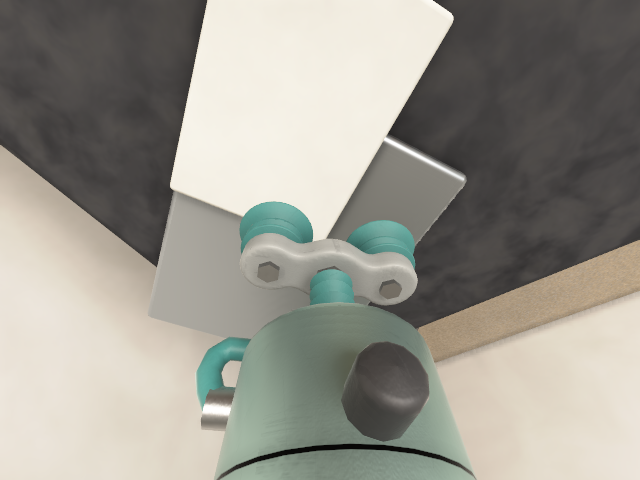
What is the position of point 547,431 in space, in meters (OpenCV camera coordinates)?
(0.971, 0.817, 1.242)

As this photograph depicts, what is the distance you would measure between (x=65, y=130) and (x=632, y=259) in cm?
193.3

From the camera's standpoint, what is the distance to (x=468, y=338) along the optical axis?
159.8 centimetres

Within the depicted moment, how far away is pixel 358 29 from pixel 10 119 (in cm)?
31.7

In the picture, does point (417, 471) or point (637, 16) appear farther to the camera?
point (637, 16)

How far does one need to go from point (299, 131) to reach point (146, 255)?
0.811 feet

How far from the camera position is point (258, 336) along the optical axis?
0.070 meters

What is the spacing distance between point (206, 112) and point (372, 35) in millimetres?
139

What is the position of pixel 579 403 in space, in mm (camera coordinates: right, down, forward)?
(1111, 700, 1246)

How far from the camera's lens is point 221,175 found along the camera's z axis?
26.5 centimetres

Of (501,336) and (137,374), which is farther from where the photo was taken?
(501,336)

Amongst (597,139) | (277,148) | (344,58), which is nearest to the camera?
(344,58)

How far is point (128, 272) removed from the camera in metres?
0.947

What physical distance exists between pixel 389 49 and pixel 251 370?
233 millimetres

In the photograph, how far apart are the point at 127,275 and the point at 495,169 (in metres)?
1.043

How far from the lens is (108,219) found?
12.72 inches

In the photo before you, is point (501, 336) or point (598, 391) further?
point (501, 336)

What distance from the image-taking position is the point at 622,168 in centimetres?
29.2

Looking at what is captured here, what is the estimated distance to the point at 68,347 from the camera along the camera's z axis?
717 mm

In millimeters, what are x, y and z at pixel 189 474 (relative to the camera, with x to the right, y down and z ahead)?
(-365, 655, 813)

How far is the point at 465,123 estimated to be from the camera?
0.268 metres

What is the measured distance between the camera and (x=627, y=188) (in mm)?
305

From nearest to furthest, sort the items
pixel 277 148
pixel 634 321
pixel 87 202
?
pixel 277 148 < pixel 87 202 < pixel 634 321
